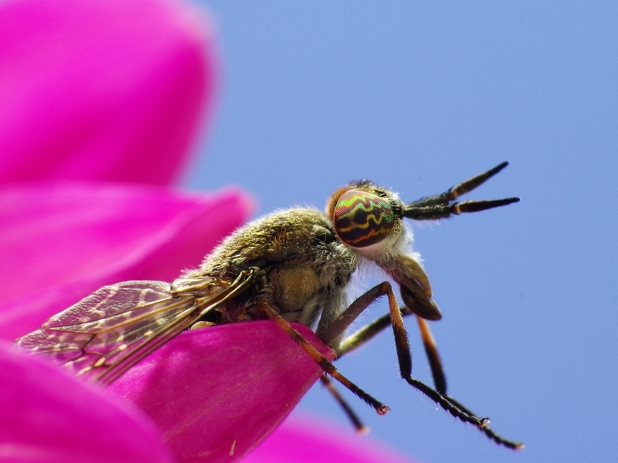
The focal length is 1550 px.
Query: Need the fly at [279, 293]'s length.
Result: around 12 millimetres
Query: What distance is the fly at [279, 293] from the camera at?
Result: around 37 millimetres
